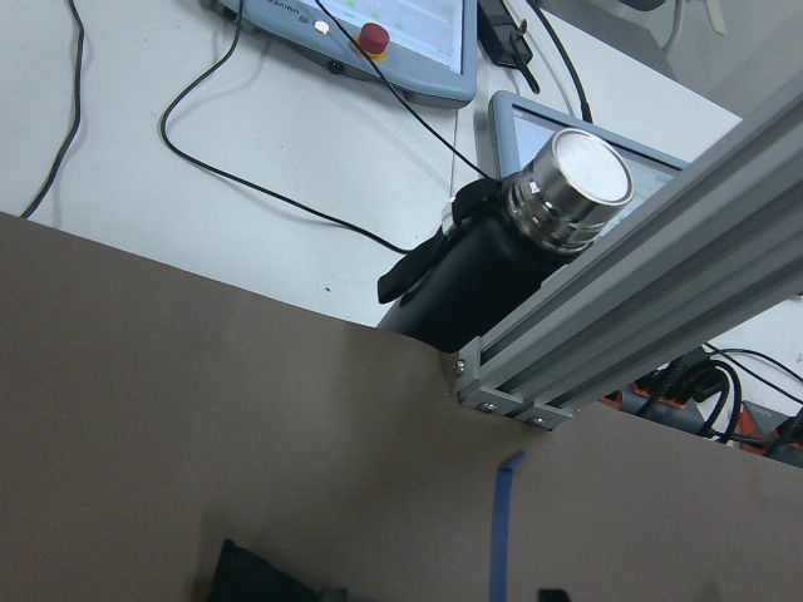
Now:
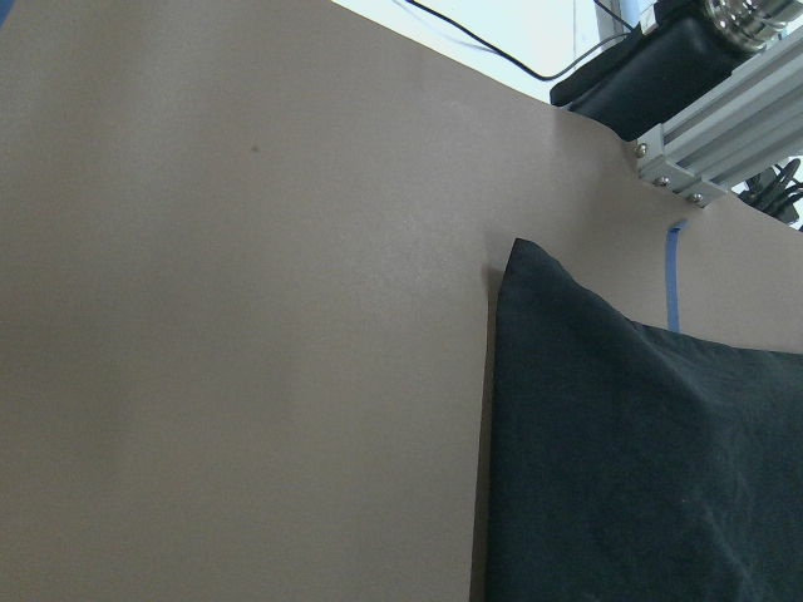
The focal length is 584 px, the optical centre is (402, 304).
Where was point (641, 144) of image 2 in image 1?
[460, 360]
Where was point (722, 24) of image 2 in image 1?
[524, 227]
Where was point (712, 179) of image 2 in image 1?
[549, 403]
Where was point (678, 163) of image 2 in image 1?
[498, 388]
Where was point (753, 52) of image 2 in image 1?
[569, 256]
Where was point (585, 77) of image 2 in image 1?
[401, 275]
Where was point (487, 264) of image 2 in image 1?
[196, 573]
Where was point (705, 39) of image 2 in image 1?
[511, 243]
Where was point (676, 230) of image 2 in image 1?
[509, 469]
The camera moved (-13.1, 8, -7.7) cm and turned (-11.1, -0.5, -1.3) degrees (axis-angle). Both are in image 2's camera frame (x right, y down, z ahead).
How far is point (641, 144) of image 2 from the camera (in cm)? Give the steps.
Same point in image 1: (460, 360)
Lens distortion: small
Without the rotation = (460, 360) rotated by (11.1, 0.5, 1.3) degrees = (465, 248)
Shift in x = 465 - 641 = -176 px
Pixels from centre = 465 - 402 = 63 px
Depth = (focal length * move right - pixels from centre * move ahead) / shift = (584 * (-13.1) - 63 * (-7.7)) / (-176) = (-7650.4 - (-485.1)) / (-176) = -7165.3 / (-176) = 40.7 cm
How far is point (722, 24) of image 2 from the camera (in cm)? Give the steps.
Same point in image 1: (524, 227)
Lens distortion: small
Without the rotation = (524, 227) rotated by (11.1, 0.5, 1.3) degrees = (538, 110)
Shift in x = 538 - 722 = -184 px
Pixels from centre = 538 - 402 = 136 px
Depth = (focal length * move right - pixels from centre * move ahead) / shift = (584 * (-13.1) - 136 * (-7.7)) / (-184) = (-7650.4 - (-1047.2)) / (-184) = -6603.2 / (-184) = 35.9 cm
